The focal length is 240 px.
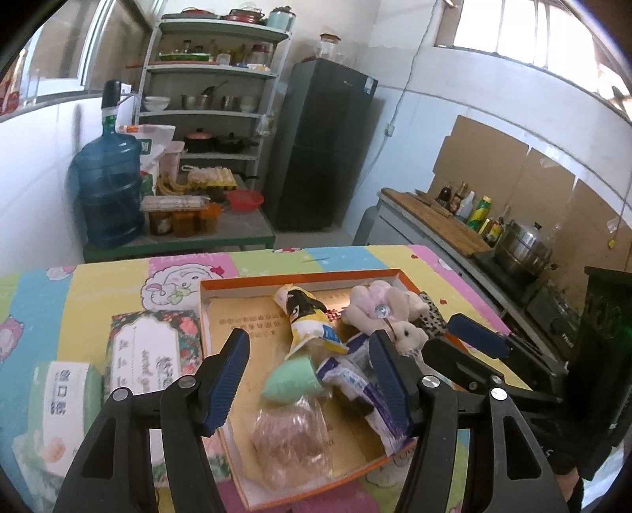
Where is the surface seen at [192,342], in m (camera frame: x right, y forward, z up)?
(-0.093, 0.169, -0.057)

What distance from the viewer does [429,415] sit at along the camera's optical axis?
0.060 meters

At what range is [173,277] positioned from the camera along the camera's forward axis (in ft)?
0.929

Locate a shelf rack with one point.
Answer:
[213,114]

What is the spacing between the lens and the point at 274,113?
5.892 feet

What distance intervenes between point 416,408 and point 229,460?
0.418 ft

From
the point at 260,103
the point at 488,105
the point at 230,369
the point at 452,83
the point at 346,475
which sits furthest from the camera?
the point at 260,103

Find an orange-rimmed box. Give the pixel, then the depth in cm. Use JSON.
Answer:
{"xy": [301, 279], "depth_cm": 30.7}

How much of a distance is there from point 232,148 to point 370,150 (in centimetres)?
118.2

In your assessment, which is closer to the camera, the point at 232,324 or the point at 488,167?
the point at 232,324

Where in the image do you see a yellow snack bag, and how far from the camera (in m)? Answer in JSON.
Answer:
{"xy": [304, 315], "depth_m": 0.225}

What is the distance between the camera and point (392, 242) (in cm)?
122.3

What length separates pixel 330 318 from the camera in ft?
0.979

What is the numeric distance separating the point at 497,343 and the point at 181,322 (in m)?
0.255

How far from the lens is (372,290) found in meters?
0.248

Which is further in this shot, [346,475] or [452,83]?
[452,83]

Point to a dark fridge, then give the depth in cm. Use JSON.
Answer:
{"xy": [319, 145], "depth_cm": 172.8}

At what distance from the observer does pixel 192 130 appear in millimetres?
1573

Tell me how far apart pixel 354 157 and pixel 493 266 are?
1550mm

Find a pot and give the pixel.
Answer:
[521, 244]

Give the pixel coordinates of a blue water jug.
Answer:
(108, 190)

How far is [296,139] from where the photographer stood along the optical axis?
161.6 cm

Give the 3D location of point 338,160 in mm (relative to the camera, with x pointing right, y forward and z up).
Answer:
(223, 1893, 917)
